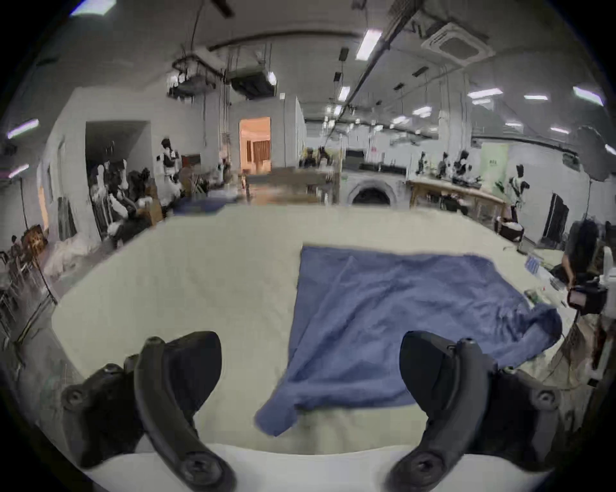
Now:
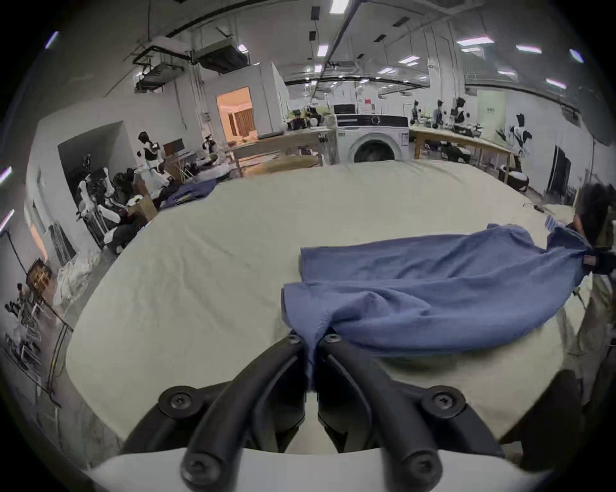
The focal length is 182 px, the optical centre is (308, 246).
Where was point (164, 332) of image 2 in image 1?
[160, 306]
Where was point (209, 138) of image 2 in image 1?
[225, 160]
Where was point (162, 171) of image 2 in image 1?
[175, 181]
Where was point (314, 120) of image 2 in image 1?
[324, 161]
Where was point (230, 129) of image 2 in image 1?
[246, 156]
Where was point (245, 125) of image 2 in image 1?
[260, 155]
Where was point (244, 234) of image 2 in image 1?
[244, 248]
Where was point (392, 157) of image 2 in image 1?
[388, 204]
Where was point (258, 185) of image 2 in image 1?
[262, 212]
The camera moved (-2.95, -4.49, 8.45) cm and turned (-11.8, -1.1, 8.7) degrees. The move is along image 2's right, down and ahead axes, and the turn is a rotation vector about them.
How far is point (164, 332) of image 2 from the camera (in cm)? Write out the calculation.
In image 1: (160, 306)
Lens distortion: too large to triangulate
Estimated depth ≈ 24.1 cm
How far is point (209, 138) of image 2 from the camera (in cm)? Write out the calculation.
In image 1: (225, 160)
Lens distortion: too large to triangulate
Estimated depth ≈ 282.1 cm
